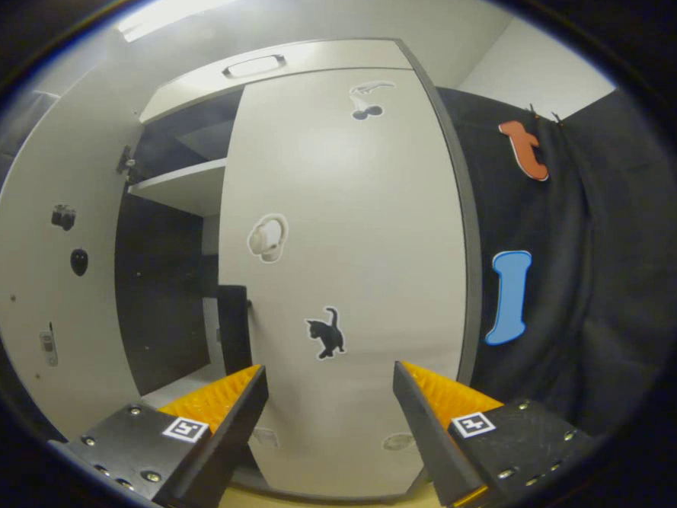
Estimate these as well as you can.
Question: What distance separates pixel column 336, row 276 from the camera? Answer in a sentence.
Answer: Relative to the camera, pixel column 336, row 276 sits at a depth of 24 cm.

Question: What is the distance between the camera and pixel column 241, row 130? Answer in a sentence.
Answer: Pixel column 241, row 130 appears at a camera distance of 26 cm.

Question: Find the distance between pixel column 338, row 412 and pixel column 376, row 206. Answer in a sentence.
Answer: The real-world distance between pixel column 338, row 412 and pixel column 376, row 206 is approximately 26 cm.

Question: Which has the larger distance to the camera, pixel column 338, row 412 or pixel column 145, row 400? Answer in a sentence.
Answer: Of pixel column 338, row 412 and pixel column 145, row 400, the more distant from the viewpoint is pixel column 145, row 400.

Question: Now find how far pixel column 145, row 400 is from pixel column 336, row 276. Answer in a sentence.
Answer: The segment joining pixel column 336, row 276 and pixel column 145, row 400 has a length of 46 cm.

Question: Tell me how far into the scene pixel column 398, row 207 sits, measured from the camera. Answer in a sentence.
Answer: Looking through the camera, pixel column 398, row 207 is about 23 cm away.

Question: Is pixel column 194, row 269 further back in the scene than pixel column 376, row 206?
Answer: yes

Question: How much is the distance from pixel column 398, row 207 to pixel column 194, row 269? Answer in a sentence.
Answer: Measured point to point, pixel column 398, row 207 and pixel column 194, row 269 are 50 cm apart.

